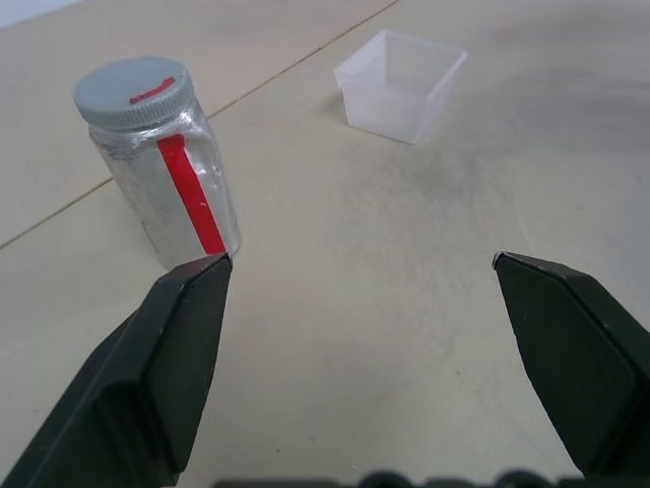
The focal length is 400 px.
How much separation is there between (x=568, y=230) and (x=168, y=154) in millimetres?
231

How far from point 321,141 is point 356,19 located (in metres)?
0.255

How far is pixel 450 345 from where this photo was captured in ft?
0.641

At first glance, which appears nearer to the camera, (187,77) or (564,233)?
(187,77)

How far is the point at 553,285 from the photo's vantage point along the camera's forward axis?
0.079m

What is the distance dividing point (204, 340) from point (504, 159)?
0.276 meters

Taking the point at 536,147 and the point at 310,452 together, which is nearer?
the point at 310,452

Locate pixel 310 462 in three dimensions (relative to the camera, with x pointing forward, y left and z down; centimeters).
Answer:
(15.9, 0.7, 8.8)

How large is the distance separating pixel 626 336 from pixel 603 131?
1.054ft

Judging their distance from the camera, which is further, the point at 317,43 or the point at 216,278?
the point at 317,43

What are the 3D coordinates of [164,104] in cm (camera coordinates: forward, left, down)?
(15.9, 6.6, -5.7)

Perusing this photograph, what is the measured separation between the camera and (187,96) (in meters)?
0.169

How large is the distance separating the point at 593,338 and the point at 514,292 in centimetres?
2.9

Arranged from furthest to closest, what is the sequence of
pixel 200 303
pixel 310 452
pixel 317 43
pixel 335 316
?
pixel 317 43 > pixel 335 316 > pixel 310 452 > pixel 200 303

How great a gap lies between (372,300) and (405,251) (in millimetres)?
41

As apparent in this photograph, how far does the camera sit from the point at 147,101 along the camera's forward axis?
0.156m

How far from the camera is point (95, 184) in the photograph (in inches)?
11.20

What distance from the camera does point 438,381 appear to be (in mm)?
183

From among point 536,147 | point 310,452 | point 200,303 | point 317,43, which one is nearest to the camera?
point 200,303

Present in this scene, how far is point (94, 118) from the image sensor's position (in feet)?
0.509

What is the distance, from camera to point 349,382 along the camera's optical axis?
18.3cm

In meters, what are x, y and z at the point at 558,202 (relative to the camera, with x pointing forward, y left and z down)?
(0.260, -0.151, -0.027)

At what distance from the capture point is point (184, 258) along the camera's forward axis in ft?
0.704
